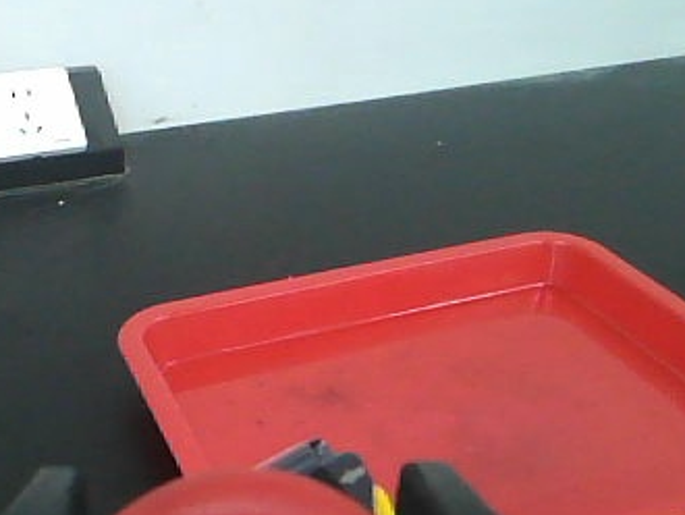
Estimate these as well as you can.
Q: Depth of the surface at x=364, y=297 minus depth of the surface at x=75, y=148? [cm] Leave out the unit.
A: -18.1
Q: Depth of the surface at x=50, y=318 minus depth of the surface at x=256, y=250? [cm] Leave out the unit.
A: -9.9
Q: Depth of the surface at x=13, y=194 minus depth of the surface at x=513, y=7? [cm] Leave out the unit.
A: -24.6
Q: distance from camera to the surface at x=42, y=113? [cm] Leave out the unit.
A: 84.7
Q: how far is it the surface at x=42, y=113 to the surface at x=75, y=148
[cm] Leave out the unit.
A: 4.4
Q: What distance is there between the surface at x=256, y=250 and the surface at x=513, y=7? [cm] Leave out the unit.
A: 46.5
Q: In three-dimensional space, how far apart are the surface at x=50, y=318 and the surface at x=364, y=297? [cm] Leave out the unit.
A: 20.4
